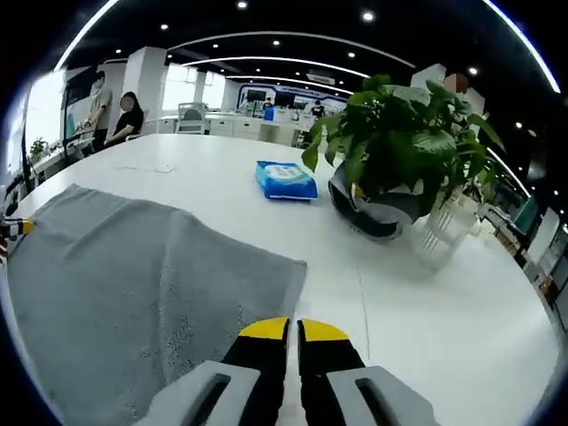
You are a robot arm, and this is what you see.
which of the point at (x=435, y=328) and the blue packet at pixel (x=283, y=180) does the camera see from farther away
A) the blue packet at pixel (x=283, y=180)
B) the point at (x=435, y=328)
A
Which is the closer of the two, the point at (x=373, y=316) or the plant at pixel (x=400, y=159)?
A) the plant at pixel (x=400, y=159)
B) the point at (x=373, y=316)
B
distance camera the point at (x=365, y=325)
A) 16.2 centimeters
B) 10.3 centimeters
A
